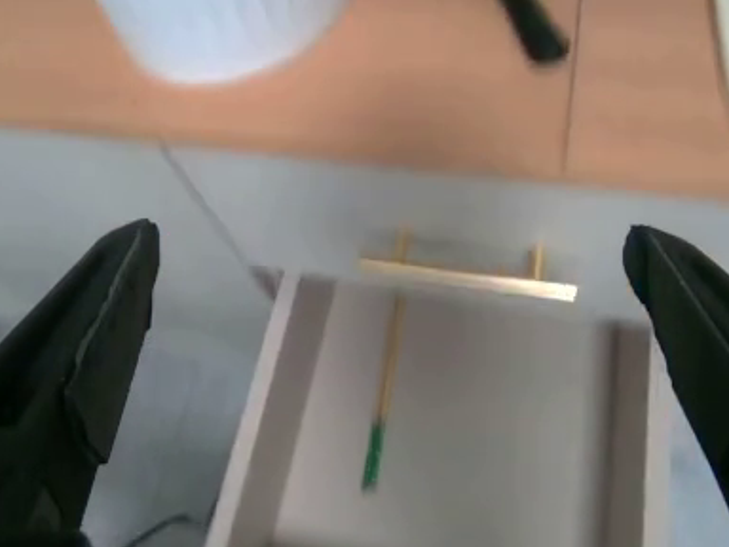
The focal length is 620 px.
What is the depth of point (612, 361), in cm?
63.1
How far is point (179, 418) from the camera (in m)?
1.075
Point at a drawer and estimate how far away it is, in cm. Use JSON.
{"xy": [519, 496], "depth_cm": 61.1}
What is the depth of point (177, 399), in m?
1.087
